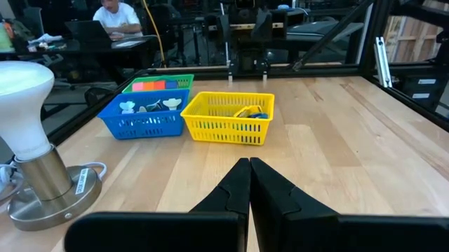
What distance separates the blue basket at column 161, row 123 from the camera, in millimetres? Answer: 408
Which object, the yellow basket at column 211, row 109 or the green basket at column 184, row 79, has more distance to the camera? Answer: green basket
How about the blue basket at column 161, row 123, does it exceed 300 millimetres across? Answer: no
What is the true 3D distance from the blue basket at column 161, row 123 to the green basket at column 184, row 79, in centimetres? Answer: 21.3
